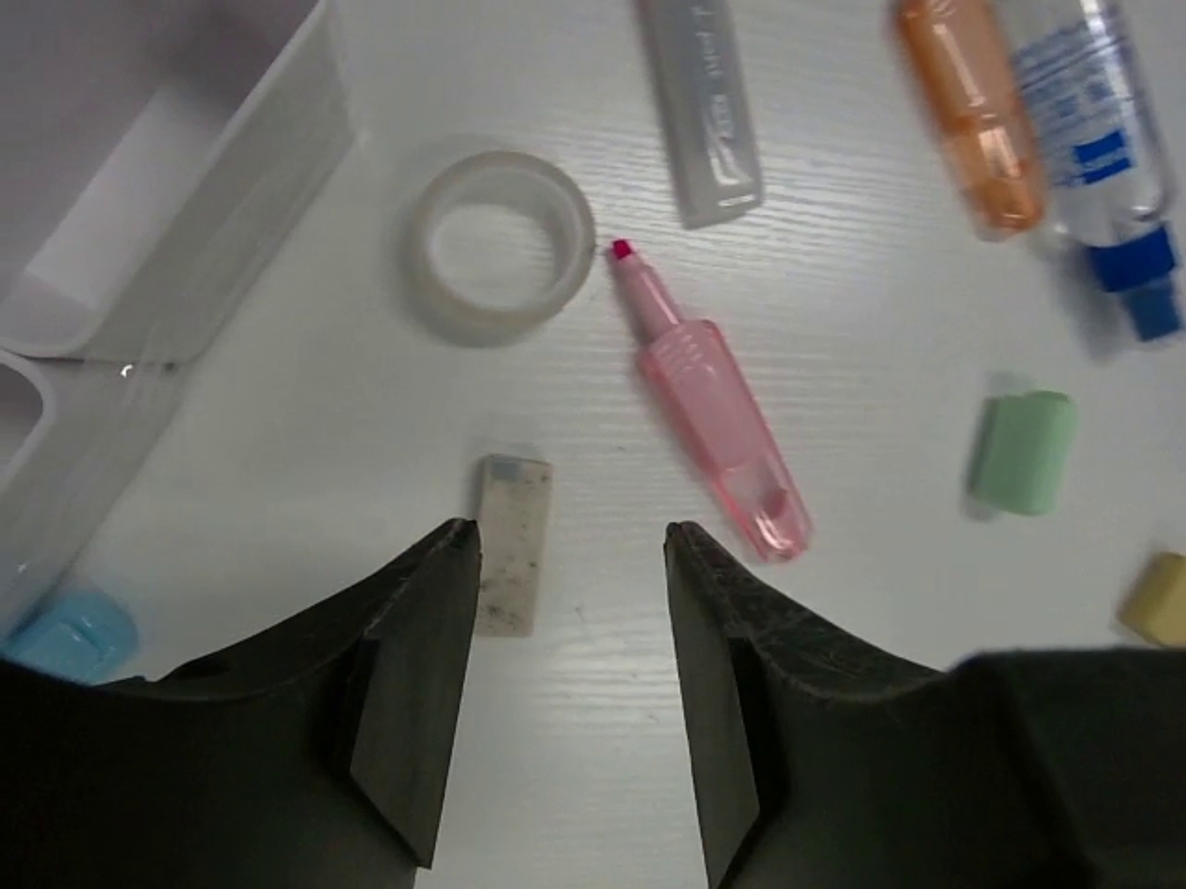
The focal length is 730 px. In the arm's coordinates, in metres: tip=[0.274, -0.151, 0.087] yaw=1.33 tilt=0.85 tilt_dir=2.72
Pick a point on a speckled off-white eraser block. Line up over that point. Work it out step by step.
Speckled off-white eraser block: pixel (516, 486)
Spot straight below the gripper: (529, 494)
Offset right in the picture ~ -0.004 m
Offset up in the picture ~ 0.002 m
Picture right, in the arm's axes = (cos(yaw), sin(yaw)) = (cos(1.33), sin(1.33)) = (0.238, 0.971)
Picture up, in the arm's axes = (-sin(yaw), cos(yaw)) = (-0.971, 0.238)
Move = offset right * picture right + offset up * picture up = -0.004 * (0.238, 0.971) + 0.002 * (-0.971, 0.238) = (-0.003, -0.003) m
New position = tip + move = (0.274, -0.151) + (-0.003, -0.003) = (0.271, -0.154) m
Distance to move = sqrt((-0.003)**2 + (-0.003)**2) = 0.004 m
Already lined up (within 0.02 m)? 0.004 < 0.02, so yes
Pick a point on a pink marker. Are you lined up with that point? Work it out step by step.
Pink marker: pixel (686, 360)
Spot straight below the gripper: (529, 494)
Offset right in the picture ~ 0.047 m
Offset up in the picture ~ 0.040 m
Picture right, in the arm's axes = (cos(yaw), sin(yaw)) = (cos(1.33), sin(1.33)) = (0.238, 0.971)
Picture up, in the arm's axes = (-sin(yaw), cos(yaw)) = (-0.971, 0.238)
Move = offset right * picture right + offset up * picture up = 0.047 * (0.238, 0.971) + 0.040 * (-0.971, 0.238) = (-0.028, 0.055) m
New position = tip + move = (0.274, -0.151) + (-0.028, 0.055) = (0.246, -0.096) m
Distance to move = sqrt((-0.028)**2 + 0.055**2) = 0.062 m
Lined up (within 0.02 m)? 0.062 >= 0.02, so no
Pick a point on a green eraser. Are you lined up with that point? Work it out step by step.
Green eraser: pixel (1031, 426)
Spot straight below the gripper: (529, 494)
Offset right in the picture ~ 0.169 m
Offset up in the picture ~ 0.019 m
Picture right, in the arm's axes = (cos(yaw), sin(yaw)) = (cos(1.33), sin(1.33)) = (0.238, 0.971)
Picture up, in the arm's axes = (-sin(yaw), cos(yaw)) = (-0.971, 0.238)
Move = offset right * picture right + offset up * picture up = 0.169 * (0.238, 0.971) + 0.019 * (-0.971, 0.238) = (0.022, 0.169) m
New position = tip + move = (0.274, -0.151) + (0.022, 0.169) = (0.296, 0.018) m
Distance to move = sqrt(0.022**2 + 0.169**2) = 0.170 m
Lined up (within 0.02 m)? 0.170 >= 0.02, so no
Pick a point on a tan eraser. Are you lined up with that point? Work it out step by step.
Tan eraser: pixel (1155, 610)
Spot straight below the gripper: (529, 494)
Offset right in the picture ~ 0.233 m
Offset up in the picture ~ -0.050 m
Picture right, in the arm's axes = (cos(yaw), sin(yaw)) = (cos(1.33), sin(1.33)) = (0.238, 0.971)
Picture up, in the arm's axes = (-sin(yaw), cos(yaw)) = (-0.971, 0.238)
Move = offset right * picture right + offset up * picture up = 0.233 * (0.238, 0.971) + (-0.050) * (-0.971, 0.238) = (0.104, 0.214) m
New position = tip + move = (0.274, -0.151) + (0.104, 0.214) = (0.378, 0.063) m
Distance to move = sqrt(0.104**2 + 0.214**2) = 0.238 m
Lined up (within 0.02 m)? 0.238 >= 0.02, so no
